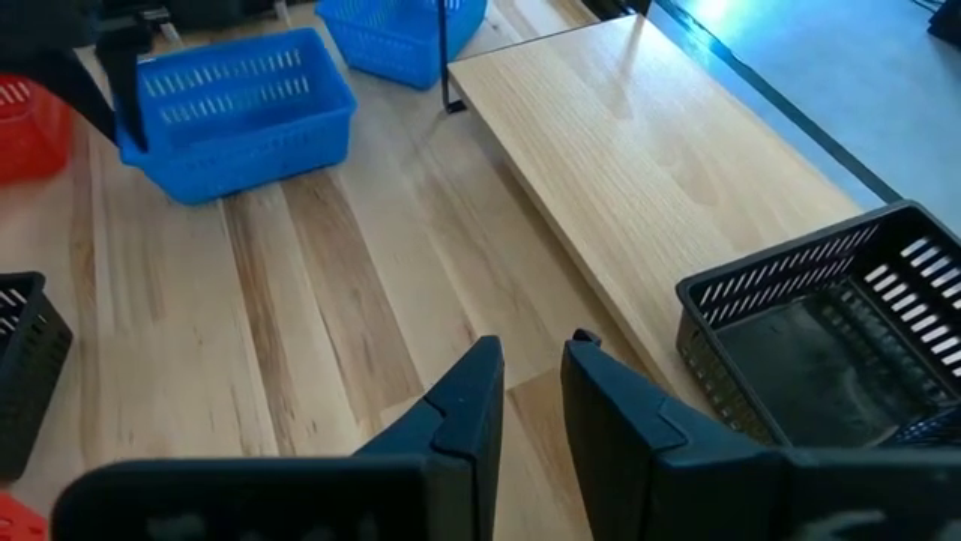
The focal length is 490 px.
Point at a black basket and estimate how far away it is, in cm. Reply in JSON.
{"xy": [35, 332], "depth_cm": 26.5}
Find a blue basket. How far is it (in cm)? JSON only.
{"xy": [248, 104], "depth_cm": 42.3}
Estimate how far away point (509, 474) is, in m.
0.273
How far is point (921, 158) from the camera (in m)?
1.639
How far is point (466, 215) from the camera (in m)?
0.369
